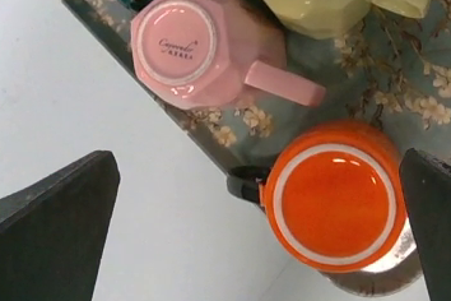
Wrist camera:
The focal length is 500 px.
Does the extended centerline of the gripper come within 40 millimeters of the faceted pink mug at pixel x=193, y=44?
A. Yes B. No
B
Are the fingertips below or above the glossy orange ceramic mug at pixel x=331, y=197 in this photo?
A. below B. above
B
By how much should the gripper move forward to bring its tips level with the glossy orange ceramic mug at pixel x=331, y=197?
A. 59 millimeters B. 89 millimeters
A
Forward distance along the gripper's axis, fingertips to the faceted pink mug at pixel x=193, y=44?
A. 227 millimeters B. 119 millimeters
B
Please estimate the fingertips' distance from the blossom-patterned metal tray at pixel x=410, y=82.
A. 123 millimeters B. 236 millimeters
B
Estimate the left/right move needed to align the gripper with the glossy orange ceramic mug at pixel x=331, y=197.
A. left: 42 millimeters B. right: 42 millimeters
B
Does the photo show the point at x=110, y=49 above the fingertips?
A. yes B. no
A
